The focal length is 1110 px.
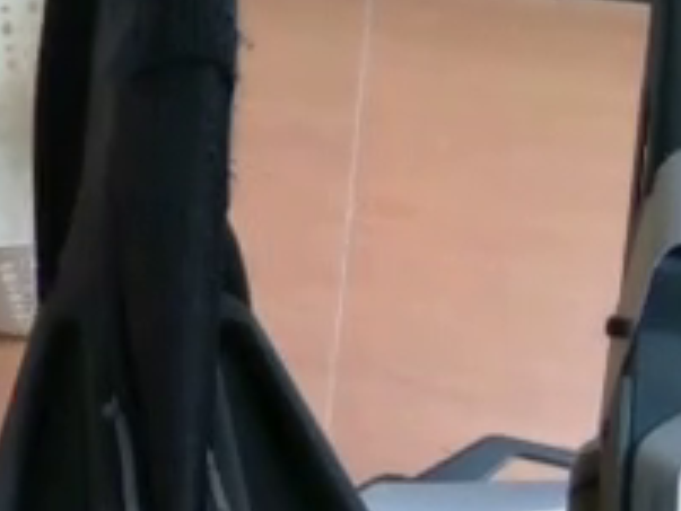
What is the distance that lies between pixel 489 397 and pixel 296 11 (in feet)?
2.139

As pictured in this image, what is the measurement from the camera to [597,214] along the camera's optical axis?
1597 mm

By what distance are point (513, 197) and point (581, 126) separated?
0.507 feet

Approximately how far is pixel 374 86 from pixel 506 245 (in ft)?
0.993

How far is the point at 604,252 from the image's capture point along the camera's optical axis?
1565 mm

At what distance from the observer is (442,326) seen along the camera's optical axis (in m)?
1.480

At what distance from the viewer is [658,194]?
21.47 inches

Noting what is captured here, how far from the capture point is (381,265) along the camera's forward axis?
4.961 ft

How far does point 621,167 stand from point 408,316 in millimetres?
378

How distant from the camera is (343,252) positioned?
4.976 feet

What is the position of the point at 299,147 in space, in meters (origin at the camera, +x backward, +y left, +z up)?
(-1.590, 0.064, 0.152)

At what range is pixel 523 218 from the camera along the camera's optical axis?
62.14 inches

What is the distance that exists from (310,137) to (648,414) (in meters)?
1.122

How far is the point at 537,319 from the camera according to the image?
1.502 m

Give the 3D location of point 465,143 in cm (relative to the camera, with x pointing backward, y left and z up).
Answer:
(-162.6, -16.0, 15.2)

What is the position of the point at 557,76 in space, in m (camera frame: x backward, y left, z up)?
(-1.699, -0.289, 0.250)

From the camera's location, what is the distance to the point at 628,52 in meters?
1.737
